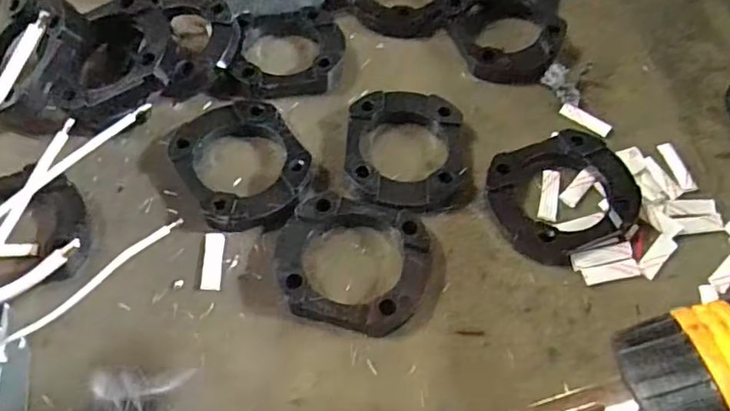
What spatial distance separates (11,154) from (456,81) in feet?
0.649

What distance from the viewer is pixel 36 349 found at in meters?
0.204

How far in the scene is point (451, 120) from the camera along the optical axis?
252 millimetres

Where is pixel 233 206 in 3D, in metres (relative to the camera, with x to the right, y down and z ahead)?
(-0.051, 0.000, 0.226)

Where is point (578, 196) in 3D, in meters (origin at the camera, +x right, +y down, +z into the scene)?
(0.088, -0.004, 0.242)

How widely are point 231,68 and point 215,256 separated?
0.296 feet

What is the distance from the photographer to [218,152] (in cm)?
25.1

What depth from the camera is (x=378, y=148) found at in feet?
0.843

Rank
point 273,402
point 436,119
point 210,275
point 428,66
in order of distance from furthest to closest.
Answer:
point 428,66, point 436,119, point 210,275, point 273,402

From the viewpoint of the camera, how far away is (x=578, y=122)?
0.264 meters

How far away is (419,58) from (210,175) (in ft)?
0.380

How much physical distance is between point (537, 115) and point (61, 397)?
222 mm

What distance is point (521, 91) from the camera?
10.82 inches

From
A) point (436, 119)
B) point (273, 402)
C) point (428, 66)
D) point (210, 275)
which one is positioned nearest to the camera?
point (273, 402)

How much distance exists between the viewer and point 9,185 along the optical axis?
0.233 metres

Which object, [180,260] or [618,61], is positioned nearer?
[180,260]

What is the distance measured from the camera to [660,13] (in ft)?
1.008

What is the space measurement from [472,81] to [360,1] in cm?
7.5

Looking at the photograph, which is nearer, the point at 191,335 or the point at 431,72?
the point at 191,335

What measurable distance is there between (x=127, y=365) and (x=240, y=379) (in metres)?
0.040

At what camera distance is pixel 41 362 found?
20.3 centimetres

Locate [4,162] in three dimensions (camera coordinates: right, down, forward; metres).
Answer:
(-0.151, -0.018, 0.245)

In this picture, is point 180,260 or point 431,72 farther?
point 431,72
